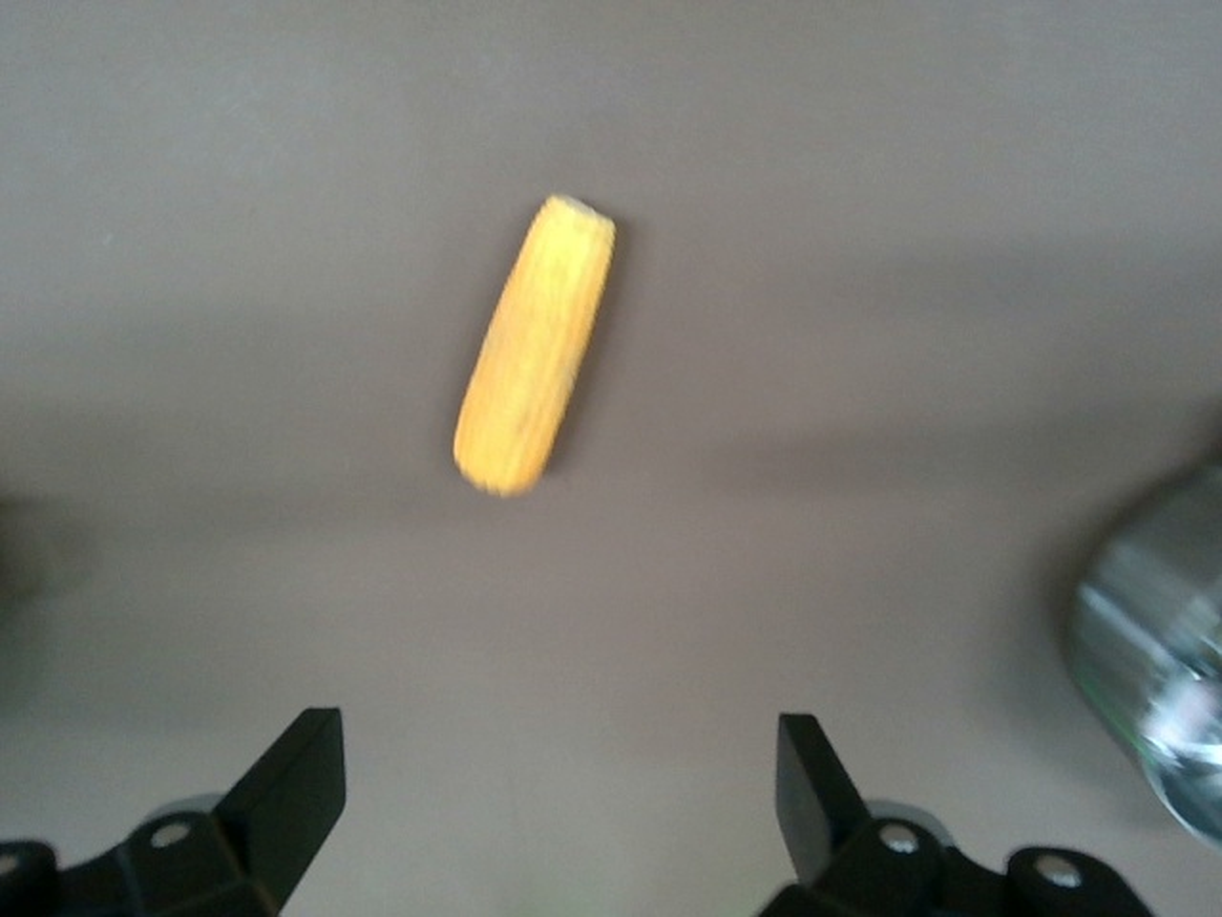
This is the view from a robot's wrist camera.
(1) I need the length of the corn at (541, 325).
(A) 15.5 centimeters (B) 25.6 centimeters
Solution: (A) 15.5 centimeters
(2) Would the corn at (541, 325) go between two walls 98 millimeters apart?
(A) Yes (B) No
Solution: (A) Yes
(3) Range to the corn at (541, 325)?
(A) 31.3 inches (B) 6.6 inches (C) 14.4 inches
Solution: (C) 14.4 inches
